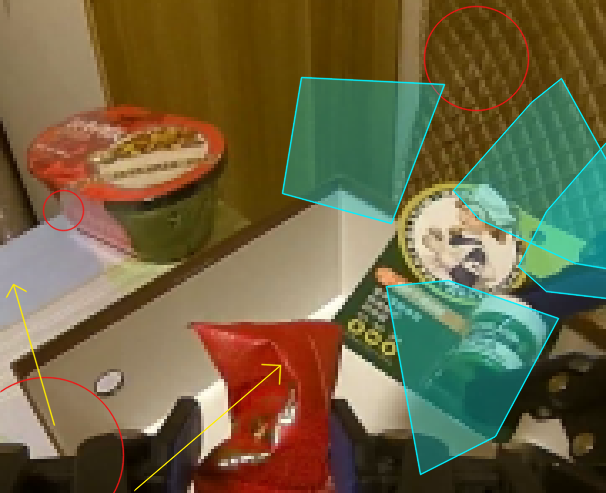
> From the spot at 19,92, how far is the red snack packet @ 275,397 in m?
0.999
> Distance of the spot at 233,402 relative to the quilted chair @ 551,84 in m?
0.638
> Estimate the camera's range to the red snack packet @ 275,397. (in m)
0.143
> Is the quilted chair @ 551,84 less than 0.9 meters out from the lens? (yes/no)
yes
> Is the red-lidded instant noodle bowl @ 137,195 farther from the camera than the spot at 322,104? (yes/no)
no
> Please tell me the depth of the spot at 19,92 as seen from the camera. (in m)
0.924
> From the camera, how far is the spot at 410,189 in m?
0.877
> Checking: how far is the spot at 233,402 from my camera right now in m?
0.148
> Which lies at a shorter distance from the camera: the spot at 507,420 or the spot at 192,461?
spot at 192,461
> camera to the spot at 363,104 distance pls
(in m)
0.879
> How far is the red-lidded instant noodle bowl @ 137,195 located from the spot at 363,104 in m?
0.553
